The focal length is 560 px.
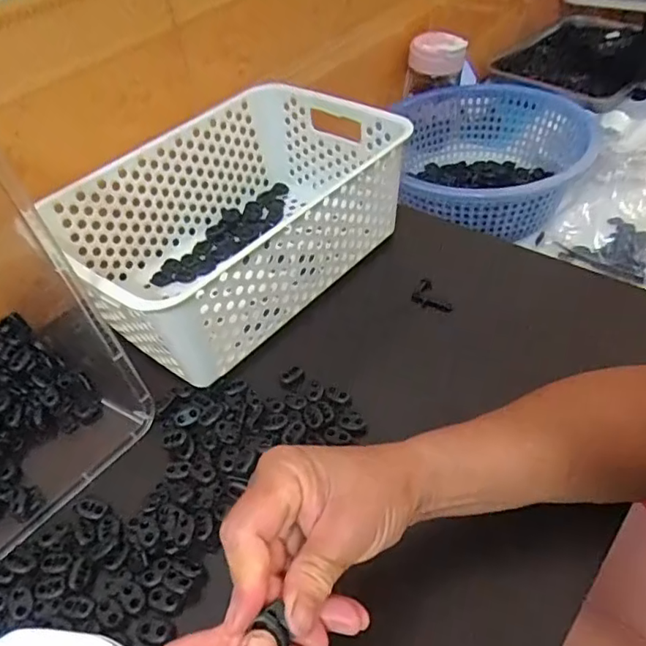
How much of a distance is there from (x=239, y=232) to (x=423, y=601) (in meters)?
0.403

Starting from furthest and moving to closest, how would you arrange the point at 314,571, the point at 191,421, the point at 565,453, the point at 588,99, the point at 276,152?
1. the point at 588,99
2. the point at 276,152
3. the point at 191,421
4. the point at 565,453
5. the point at 314,571

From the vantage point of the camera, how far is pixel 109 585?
0.354 m

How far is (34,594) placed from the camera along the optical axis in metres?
0.355

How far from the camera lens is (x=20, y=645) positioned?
0.313 m

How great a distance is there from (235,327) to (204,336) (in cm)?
3.2

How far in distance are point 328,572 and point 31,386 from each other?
32.2 cm

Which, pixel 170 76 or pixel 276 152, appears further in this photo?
pixel 276 152

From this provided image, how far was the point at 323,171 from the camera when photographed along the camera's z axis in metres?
0.627

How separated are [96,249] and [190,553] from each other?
0.306m

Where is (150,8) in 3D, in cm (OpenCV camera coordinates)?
(-15.5, -28.2, 51.1)

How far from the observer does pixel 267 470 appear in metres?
0.264

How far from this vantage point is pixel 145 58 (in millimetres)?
534

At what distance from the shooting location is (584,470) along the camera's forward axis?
1.035ft

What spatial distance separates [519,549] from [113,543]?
0.266 metres

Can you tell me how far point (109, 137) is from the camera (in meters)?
0.539

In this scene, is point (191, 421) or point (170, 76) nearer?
point (191, 421)

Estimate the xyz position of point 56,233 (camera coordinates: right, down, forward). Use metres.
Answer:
(-0.237, -0.079, 0.505)

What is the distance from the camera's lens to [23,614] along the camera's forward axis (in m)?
0.347

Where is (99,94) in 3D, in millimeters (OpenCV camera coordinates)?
(-202, -206, 514)

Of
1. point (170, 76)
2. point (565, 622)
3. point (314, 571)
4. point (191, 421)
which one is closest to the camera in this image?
point (314, 571)

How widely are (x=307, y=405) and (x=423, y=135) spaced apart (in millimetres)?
537

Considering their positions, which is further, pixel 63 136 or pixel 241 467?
pixel 63 136
